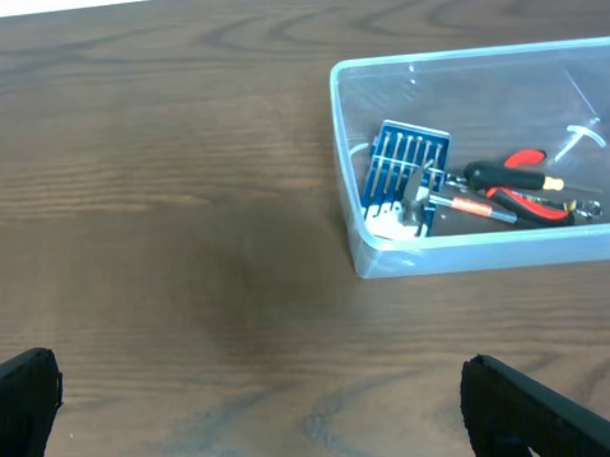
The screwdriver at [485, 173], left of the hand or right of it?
right
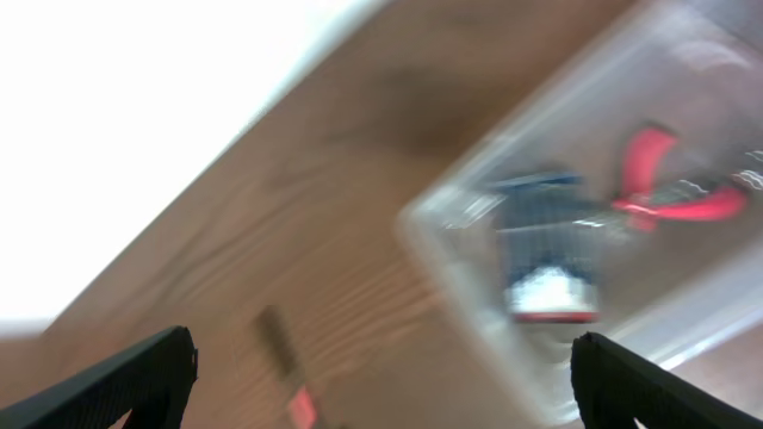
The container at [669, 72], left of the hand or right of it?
right
